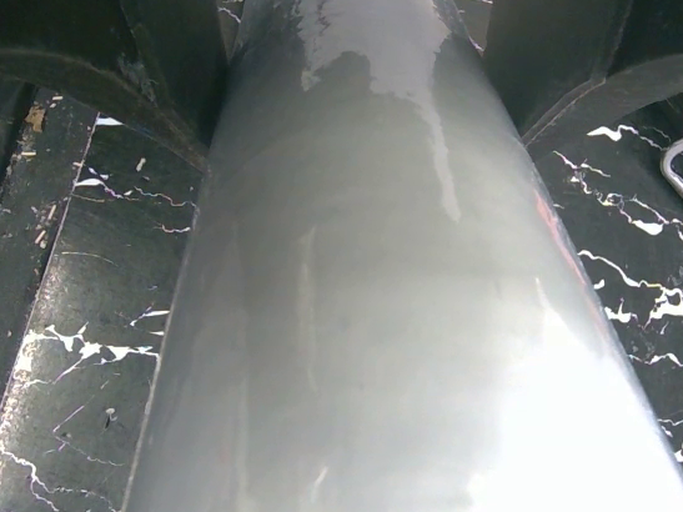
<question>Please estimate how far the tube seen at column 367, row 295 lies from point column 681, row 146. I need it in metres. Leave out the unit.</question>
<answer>0.398</answer>
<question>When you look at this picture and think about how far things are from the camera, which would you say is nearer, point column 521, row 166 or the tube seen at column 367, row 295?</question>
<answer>tube seen at column 367, row 295</answer>
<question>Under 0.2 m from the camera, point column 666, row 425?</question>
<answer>nope</answer>
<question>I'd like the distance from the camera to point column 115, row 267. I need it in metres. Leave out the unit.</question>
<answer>0.273</answer>
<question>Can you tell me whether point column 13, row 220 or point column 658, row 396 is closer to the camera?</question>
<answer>point column 13, row 220</answer>
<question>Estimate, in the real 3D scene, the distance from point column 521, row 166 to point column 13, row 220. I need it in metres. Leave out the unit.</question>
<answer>0.264</answer>
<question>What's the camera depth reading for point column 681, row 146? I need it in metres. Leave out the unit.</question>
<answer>0.369</answer>
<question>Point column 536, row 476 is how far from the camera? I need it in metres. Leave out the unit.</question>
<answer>0.047</answer>
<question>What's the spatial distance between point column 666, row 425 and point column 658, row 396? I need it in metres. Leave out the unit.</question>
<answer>0.020</answer>
